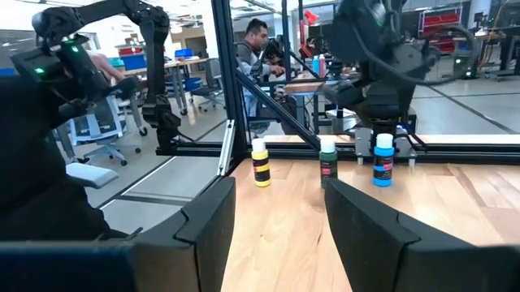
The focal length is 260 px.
Prompt: With the gripper held still, toward which side of the image should the green bottle seen at column 327, row 144 be moved to come in line with it?
Response: left

Prompt: Are the robot's fingers to the right of the yellow bottle seen at column 258, row 154? Write 1 for yes and 0 for no.
Response: 1

Prompt: Is it true that advancing the gripper 0.74 m would make its fingertips overshoot the yellow bottle seen at column 258, row 154? Write 1 for yes and 0 for no.
Response: 1

